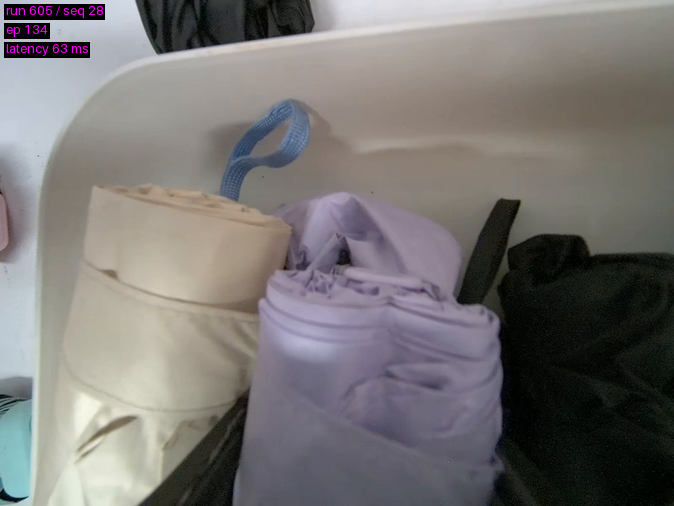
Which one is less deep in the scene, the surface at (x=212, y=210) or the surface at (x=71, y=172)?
the surface at (x=212, y=210)
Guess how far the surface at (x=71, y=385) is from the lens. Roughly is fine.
82 mm
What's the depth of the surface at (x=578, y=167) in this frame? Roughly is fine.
128 mm
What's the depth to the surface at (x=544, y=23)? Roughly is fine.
71 mm
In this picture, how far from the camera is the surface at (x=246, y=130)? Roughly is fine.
137 mm
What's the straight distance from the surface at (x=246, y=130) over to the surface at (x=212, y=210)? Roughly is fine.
72 mm
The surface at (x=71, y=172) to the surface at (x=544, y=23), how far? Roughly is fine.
163 mm
